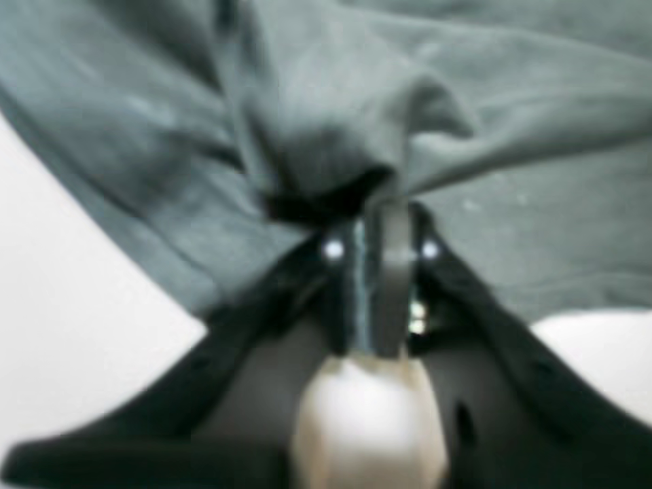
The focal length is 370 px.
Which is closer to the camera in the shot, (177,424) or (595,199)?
(177,424)

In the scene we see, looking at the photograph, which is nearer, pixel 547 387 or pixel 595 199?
pixel 547 387

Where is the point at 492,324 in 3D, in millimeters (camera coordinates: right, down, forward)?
(32, 16, 68)

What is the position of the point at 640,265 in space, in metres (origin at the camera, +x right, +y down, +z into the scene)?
(0.113, 0.007, 0.119)

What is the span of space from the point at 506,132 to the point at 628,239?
60mm

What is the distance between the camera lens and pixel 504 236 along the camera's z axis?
121mm

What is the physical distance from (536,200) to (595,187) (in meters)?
0.022

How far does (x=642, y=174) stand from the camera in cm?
11.8

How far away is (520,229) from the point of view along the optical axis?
121mm

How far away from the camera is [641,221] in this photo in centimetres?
11.9

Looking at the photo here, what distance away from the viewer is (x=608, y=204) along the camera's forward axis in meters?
0.120

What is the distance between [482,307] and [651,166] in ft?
0.340

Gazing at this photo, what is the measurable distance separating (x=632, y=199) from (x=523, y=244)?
4.4cm

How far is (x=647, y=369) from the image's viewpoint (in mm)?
122

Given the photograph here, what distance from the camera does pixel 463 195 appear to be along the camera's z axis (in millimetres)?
121

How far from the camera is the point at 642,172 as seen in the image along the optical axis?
0.118 m
